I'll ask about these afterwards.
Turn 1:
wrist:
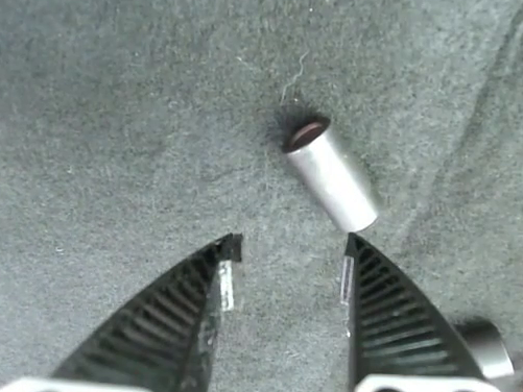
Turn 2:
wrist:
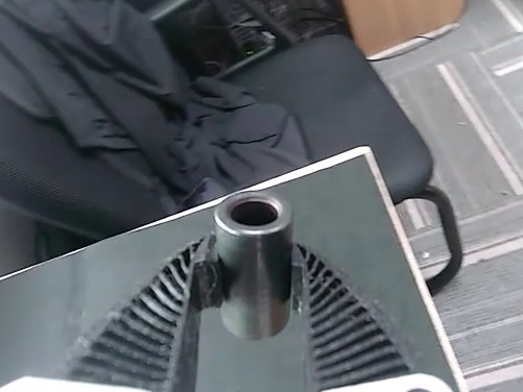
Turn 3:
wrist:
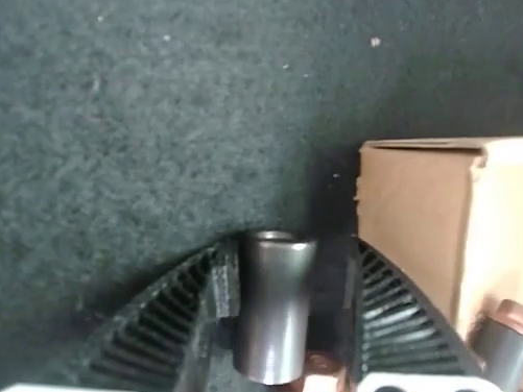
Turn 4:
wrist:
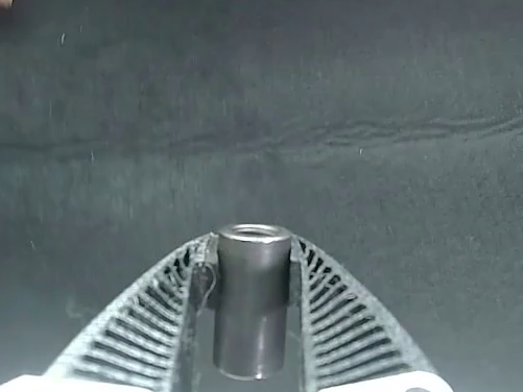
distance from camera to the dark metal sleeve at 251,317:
0.122 m
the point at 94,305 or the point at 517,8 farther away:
the point at 517,8
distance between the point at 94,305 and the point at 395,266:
0.186 m
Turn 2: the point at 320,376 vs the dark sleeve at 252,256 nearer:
the point at 320,376
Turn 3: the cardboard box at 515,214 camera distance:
0.184 m
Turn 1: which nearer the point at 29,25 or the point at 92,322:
the point at 29,25
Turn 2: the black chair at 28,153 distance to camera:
0.608 m
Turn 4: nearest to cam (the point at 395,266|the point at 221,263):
the point at 221,263
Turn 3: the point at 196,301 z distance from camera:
0.107 m
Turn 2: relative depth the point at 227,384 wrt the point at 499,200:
-0.705 m
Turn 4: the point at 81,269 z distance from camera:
0.278 m
